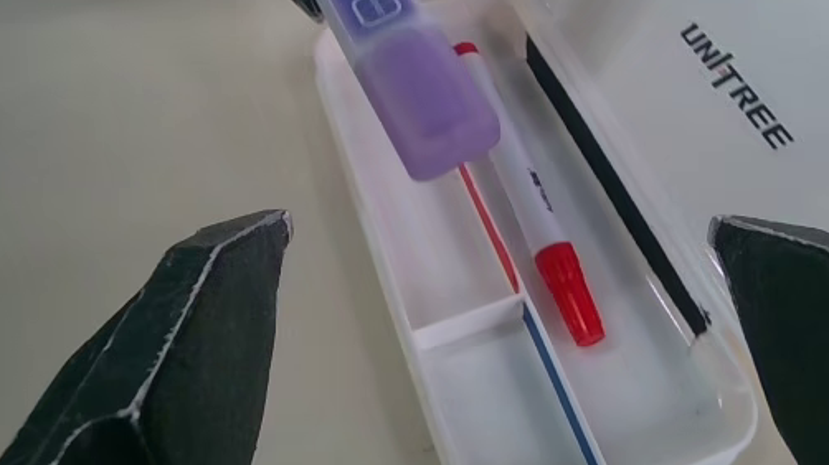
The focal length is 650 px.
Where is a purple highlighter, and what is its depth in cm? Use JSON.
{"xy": [440, 121], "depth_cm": 15.2}
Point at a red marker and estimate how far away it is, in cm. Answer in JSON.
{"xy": [554, 253], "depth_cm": 20.6}
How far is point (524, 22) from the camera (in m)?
0.281
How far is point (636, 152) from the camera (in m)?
0.226
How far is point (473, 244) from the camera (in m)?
0.220
